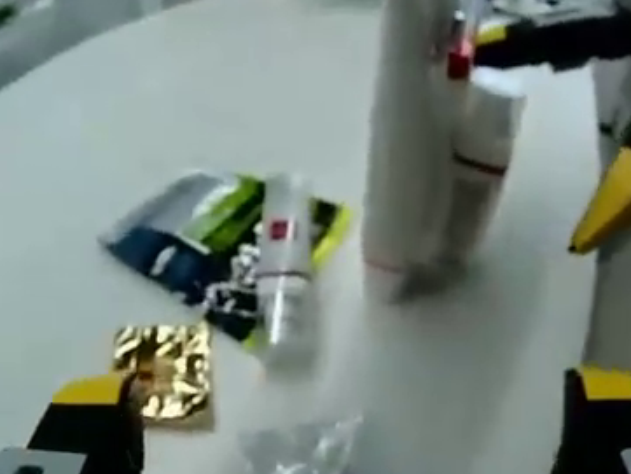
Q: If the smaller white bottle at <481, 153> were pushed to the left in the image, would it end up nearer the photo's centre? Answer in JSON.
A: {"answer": "yes"}
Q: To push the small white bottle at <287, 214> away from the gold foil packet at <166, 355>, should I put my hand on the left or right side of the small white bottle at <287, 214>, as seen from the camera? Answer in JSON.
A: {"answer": "left"}
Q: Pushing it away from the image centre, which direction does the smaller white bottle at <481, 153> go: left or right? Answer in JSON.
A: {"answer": "right"}
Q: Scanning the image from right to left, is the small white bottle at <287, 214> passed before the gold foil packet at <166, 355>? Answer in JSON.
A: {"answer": "yes"}
